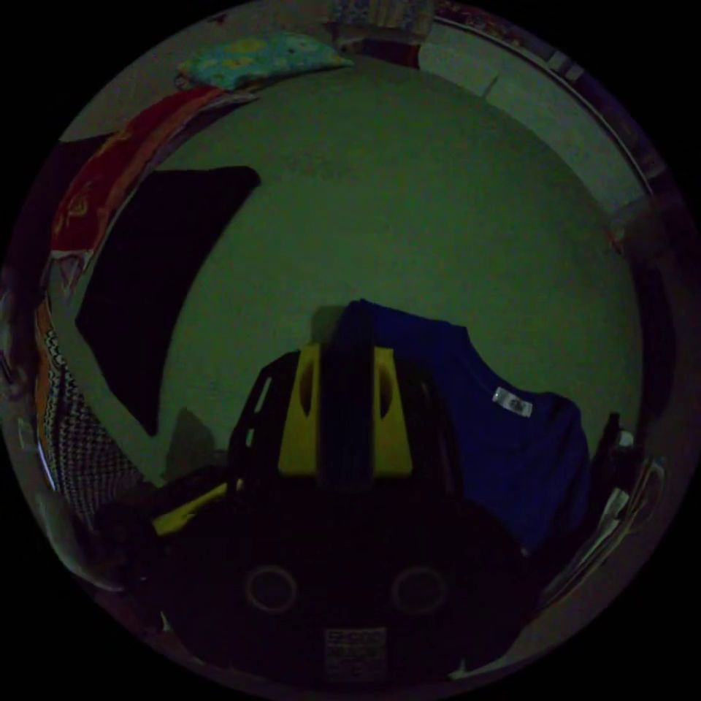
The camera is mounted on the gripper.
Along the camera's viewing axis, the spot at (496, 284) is 8.6 inches out.
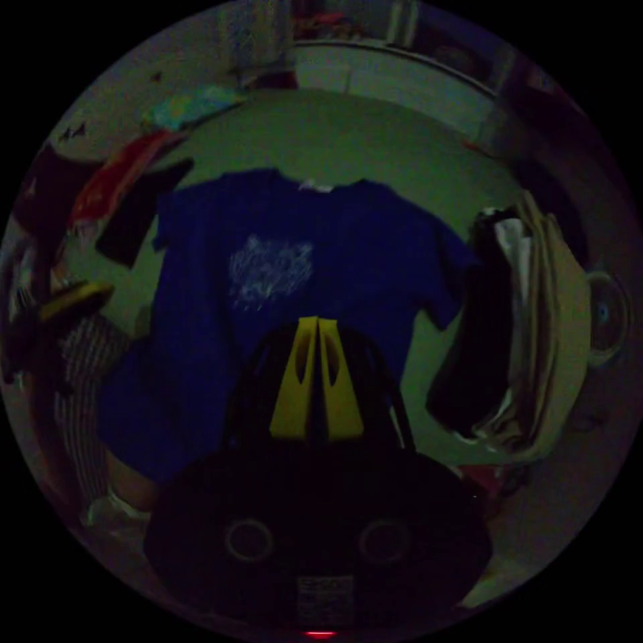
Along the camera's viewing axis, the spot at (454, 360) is 10.1 inches out.
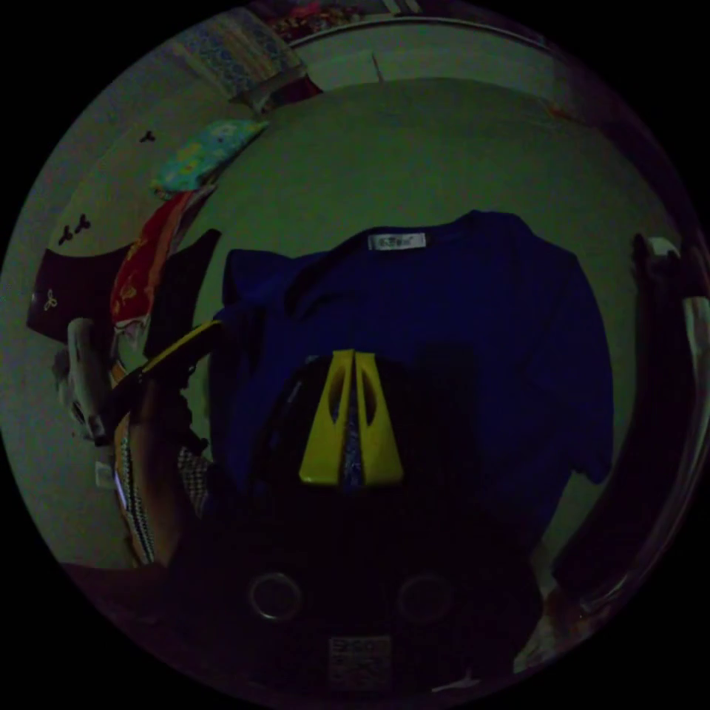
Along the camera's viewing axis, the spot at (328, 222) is 11.4 inches out.
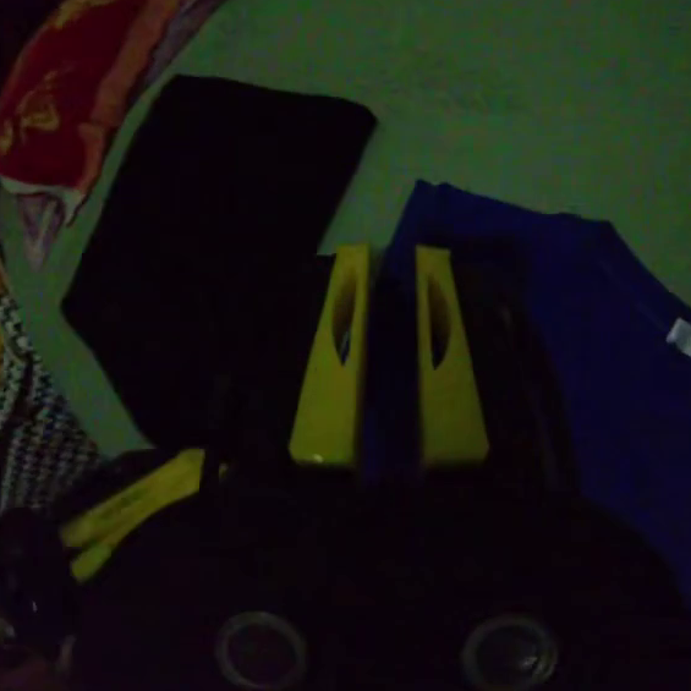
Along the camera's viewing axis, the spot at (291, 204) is 12.0 inches out.
